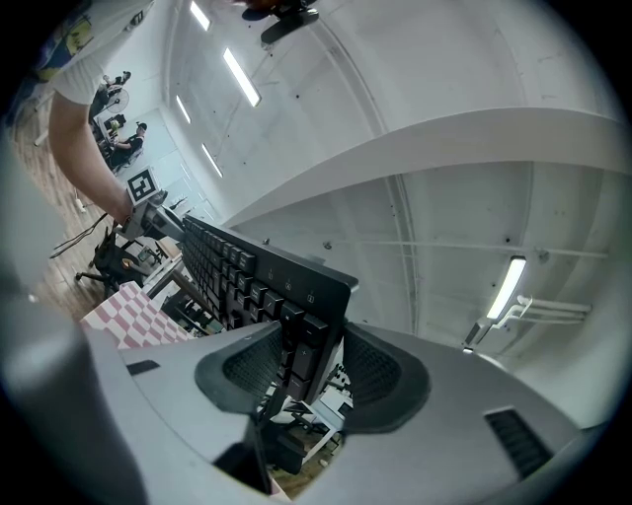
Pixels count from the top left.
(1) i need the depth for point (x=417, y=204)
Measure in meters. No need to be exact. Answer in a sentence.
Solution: The camera is 1.9 m from point (x=417, y=204).
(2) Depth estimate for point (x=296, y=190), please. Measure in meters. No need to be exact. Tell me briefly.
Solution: About 1.3 m from the camera.
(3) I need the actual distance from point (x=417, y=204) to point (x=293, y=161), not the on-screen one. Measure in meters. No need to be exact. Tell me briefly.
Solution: About 2.6 m.
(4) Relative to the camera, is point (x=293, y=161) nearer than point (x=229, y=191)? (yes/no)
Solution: yes
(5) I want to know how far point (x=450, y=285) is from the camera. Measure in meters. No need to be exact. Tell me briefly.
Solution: Somewhere near 2.3 m.
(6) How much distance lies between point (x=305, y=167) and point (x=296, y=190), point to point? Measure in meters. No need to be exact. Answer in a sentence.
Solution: The distance is about 2.0 m.
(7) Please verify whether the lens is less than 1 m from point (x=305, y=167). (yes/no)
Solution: no
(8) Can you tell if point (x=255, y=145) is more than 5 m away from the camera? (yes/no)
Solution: no
